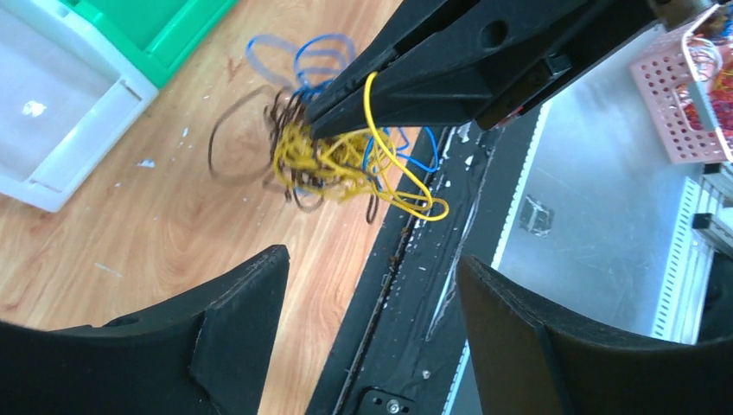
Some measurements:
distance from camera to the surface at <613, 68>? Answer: Approx. 58.2 centimeters
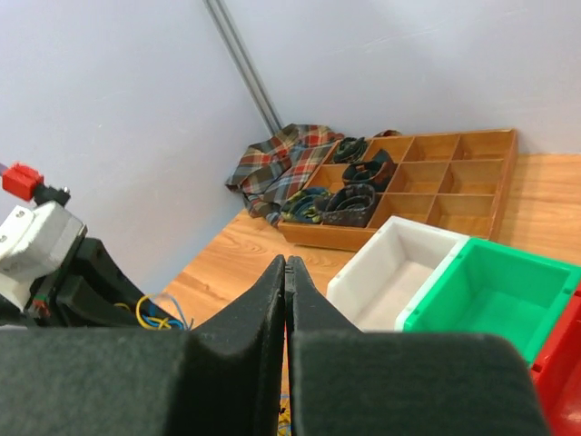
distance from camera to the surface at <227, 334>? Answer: Approx. 7.7 centimeters
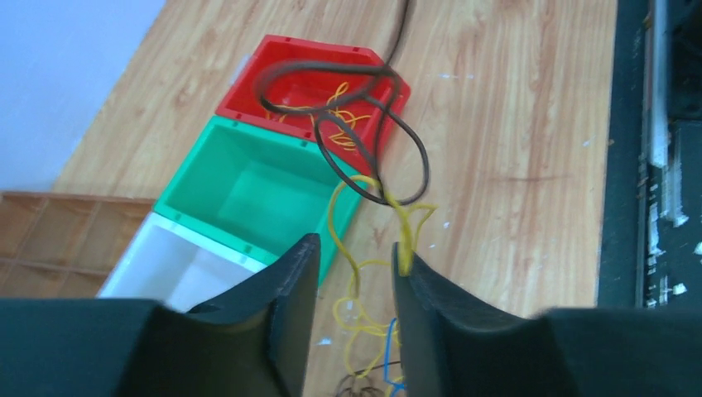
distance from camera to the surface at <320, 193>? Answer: Approx. 40.9 centimeters
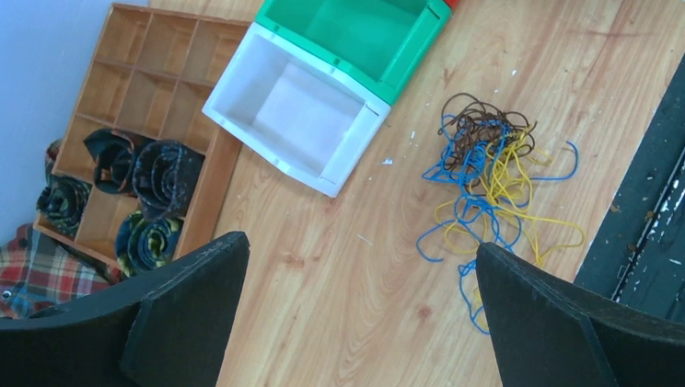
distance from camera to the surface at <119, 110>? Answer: Approx. 55.9 centimeters
